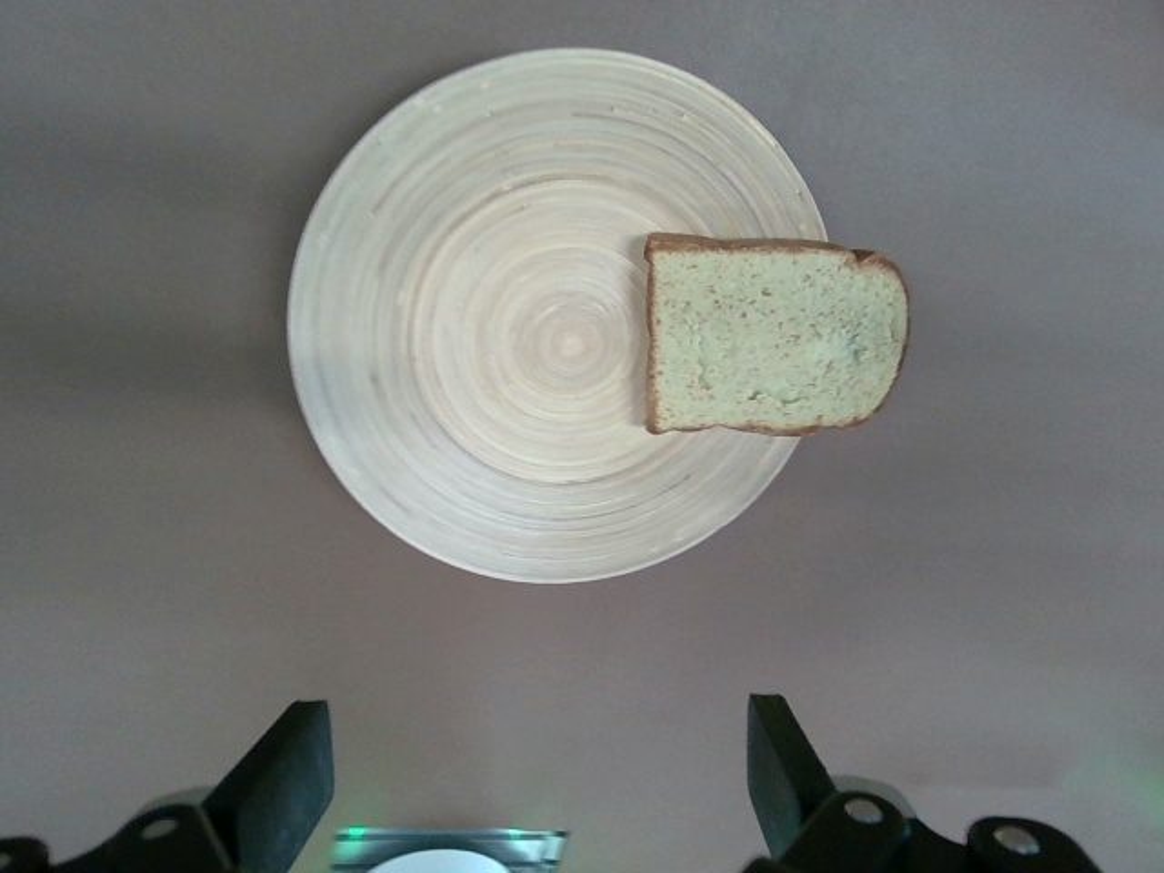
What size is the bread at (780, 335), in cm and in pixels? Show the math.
Real span ≈ 13.9 cm
Opposite edges: (650, 333), (907, 337)
Span in the image = √((907 - 650)² + (337 - 333)²) = 257 px
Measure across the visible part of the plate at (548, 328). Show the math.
Real span ≈ 29.8 cm
Opposite edges: (515, 581), (585, 49)
Span in the image = √((585 - 515)² + (581 - 49)²) = 537 px
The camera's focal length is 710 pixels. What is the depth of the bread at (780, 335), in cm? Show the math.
Distance = focal length · real span / span in the image = 710 · 13.9 / 257 = 38.4 cm
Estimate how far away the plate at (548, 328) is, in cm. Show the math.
Distance = focal length · real span / span in the image = 710 · 29.8 / 537 = 39.4 cm
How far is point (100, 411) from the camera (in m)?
0.39
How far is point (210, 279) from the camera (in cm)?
37.1
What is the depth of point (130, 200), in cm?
34.7
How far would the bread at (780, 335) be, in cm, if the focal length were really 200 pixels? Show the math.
Distance = focal length · real span / span in the image = 200 · 13.9 / 257 = 10.8 cm
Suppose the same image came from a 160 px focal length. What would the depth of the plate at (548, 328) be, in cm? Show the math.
Distance = focal length · real span / span in the image = 160 · 29.8 / 537 = 8.9 cm
